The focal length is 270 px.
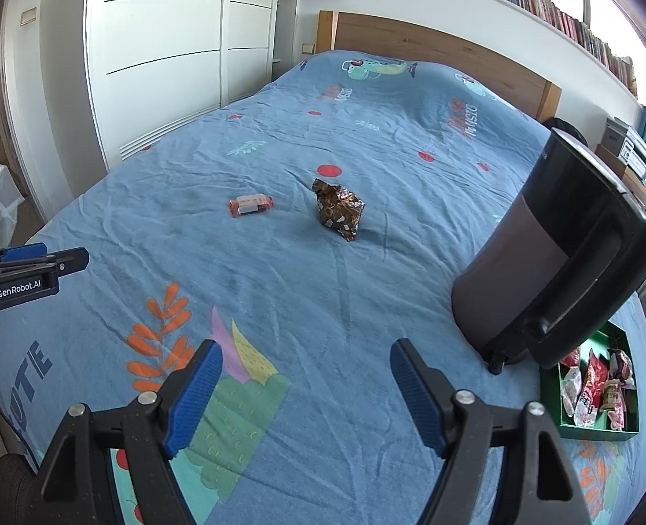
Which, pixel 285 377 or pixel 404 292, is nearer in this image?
pixel 285 377

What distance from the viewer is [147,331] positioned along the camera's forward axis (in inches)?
8.73

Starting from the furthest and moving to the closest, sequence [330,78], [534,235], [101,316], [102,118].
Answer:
[330,78] > [102,118] > [101,316] > [534,235]

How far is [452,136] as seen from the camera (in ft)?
2.586

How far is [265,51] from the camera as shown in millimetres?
1288

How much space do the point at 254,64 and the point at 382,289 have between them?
1615 millimetres

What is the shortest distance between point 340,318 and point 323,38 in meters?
1.781

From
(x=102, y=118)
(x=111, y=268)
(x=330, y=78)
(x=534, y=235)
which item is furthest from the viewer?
(x=330, y=78)

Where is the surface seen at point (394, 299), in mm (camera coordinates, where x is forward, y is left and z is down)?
(287, -78, 40)

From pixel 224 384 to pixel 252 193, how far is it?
0.917 feet

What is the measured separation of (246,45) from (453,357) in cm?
165.1

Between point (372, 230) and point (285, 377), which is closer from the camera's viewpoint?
point (285, 377)

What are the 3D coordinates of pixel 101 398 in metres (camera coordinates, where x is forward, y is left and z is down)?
(0.164, 0.203, 0.126)

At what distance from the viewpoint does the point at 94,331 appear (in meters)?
0.207

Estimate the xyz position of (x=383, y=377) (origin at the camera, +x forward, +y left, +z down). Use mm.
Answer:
(226, -56, 104)

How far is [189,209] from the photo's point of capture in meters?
0.357

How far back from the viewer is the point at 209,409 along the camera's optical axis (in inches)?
7.34

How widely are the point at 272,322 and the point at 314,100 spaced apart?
3.042 feet

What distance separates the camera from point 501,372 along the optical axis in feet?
0.769

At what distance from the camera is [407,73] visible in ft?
3.047

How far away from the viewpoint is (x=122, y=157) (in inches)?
29.10

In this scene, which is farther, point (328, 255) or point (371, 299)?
point (328, 255)

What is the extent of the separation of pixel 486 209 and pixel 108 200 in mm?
723
